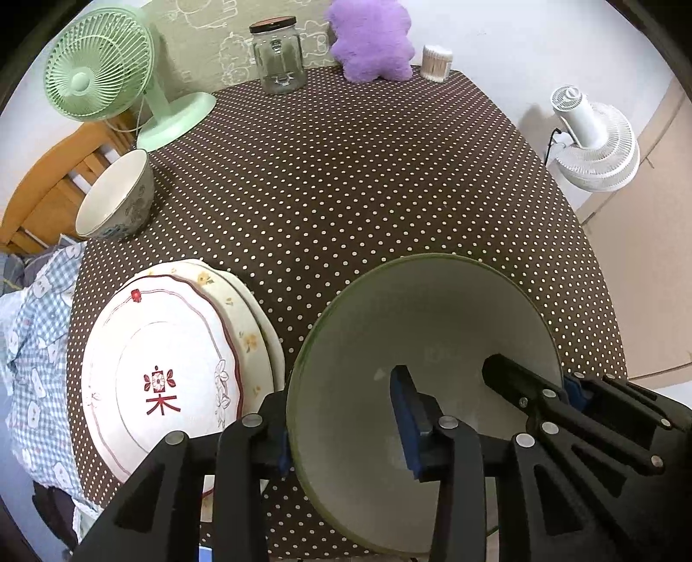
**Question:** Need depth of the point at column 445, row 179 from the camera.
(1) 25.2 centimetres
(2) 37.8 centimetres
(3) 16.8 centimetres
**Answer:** 1

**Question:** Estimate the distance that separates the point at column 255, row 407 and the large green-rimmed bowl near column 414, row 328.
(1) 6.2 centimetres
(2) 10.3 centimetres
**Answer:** 2

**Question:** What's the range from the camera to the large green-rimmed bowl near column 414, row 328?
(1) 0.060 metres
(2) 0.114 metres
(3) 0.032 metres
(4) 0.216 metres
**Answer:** 2

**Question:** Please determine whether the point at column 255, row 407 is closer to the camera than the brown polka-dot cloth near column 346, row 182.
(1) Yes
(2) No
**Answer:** 1

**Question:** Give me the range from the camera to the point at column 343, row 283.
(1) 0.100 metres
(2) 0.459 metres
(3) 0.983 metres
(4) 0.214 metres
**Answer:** 4

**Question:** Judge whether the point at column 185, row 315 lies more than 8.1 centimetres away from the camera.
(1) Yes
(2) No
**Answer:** 1

